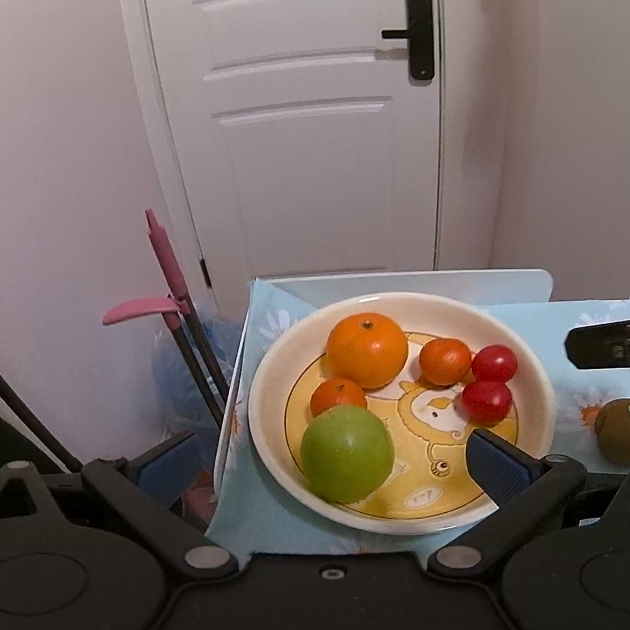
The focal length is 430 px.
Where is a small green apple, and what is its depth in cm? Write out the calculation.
Pixel: (346, 446)
Opposite edges: (327, 410), (366, 496)
Span in the image = sqrt((366 - 327)**2 + (496 - 410)**2) = 94 px
Actual span ~ 5.2 cm
Distance = focal length * actual span / span in the image = 430 * 5.2 / 94 = 23.8 cm
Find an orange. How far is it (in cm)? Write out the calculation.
Pixel: (365, 348)
Opposite edges: (330, 332), (404, 365)
Span in the image = sqrt((404 - 330)**2 + (365 - 332)**2) = 81 px
Actual span ~ 5.7 cm
Distance = focal length * actual span / span in the image = 430 * 5.7 / 81 = 30.3 cm
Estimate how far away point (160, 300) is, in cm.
48.9
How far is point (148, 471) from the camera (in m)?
0.10
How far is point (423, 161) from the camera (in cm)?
112.5
